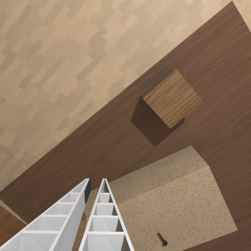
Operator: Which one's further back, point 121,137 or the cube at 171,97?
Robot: point 121,137
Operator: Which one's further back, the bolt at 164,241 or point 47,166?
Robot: point 47,166
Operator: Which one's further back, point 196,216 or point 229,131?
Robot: point 229,131
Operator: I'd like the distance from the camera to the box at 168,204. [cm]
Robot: approximately 25.6 centimeters
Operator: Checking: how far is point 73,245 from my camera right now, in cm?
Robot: approximately 28.0 centimeters
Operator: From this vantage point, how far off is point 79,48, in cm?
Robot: approximately 27.5 centimeters
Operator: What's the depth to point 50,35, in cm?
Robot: approximately 27.1 centimeters
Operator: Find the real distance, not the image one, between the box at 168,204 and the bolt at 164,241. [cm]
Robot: approximately 6.1 centimeters
